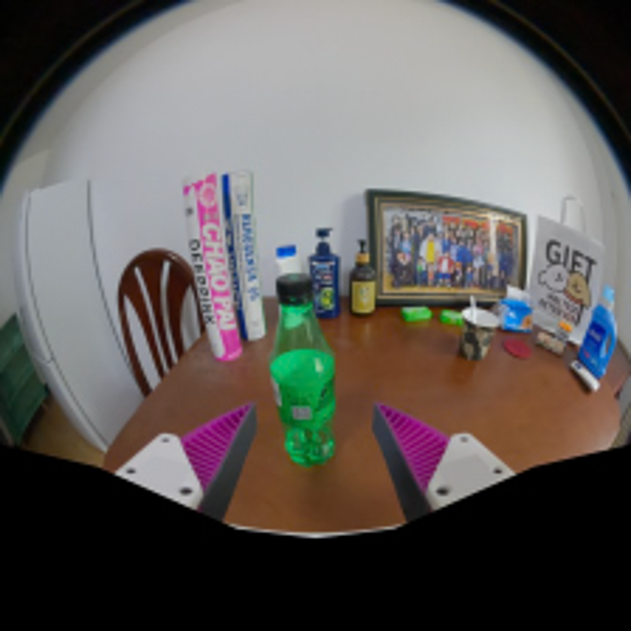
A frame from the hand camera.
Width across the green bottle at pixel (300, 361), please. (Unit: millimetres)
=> Approximately 57 mm.
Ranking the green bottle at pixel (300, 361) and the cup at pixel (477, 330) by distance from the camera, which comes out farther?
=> The cup is the farther one.
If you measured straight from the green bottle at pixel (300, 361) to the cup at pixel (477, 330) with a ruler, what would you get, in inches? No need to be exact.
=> About 16 in, straight-line.
